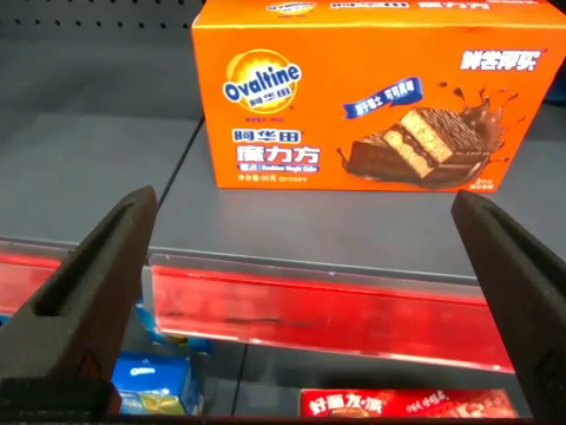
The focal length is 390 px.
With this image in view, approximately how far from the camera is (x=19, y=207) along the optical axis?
0.237 meters

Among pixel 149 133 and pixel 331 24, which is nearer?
pixel 331 24

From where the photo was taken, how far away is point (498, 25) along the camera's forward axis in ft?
0.574

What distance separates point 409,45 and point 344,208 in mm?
94

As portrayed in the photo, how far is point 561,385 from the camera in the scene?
7.5 centimetres

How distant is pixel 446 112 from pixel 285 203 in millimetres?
101

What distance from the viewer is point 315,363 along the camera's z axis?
54.6 centimetres

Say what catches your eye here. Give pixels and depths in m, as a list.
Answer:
- orange box [377, 96]: 0.200 m

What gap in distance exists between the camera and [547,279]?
0.282ft

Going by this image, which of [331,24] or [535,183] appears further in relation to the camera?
[535,183]

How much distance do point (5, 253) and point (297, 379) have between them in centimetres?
41.6

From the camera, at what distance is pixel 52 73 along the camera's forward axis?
365mm

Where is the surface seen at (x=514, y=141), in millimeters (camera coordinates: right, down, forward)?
(127, -39, 213)

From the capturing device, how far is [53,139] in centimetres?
28.8

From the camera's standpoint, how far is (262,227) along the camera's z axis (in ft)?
0.726

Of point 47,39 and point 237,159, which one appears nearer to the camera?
point 237,159

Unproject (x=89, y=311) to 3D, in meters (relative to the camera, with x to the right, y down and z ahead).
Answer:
(-0.038, 0.019, 0.075)

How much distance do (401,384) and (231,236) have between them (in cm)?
40.6
